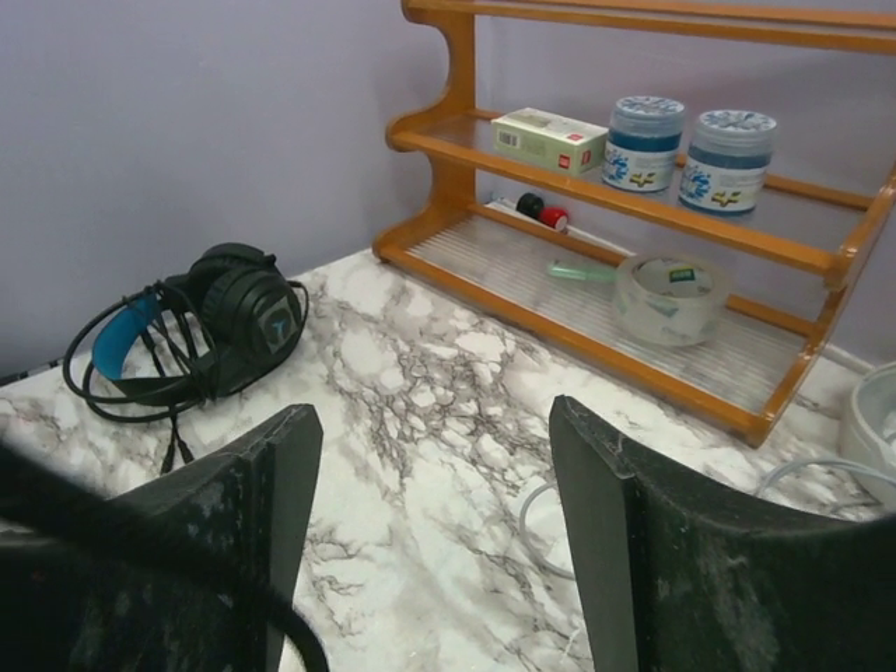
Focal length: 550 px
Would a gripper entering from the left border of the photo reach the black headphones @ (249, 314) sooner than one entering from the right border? yes
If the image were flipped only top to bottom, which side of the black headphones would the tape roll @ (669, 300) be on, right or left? right
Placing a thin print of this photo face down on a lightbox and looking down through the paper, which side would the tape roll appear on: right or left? left
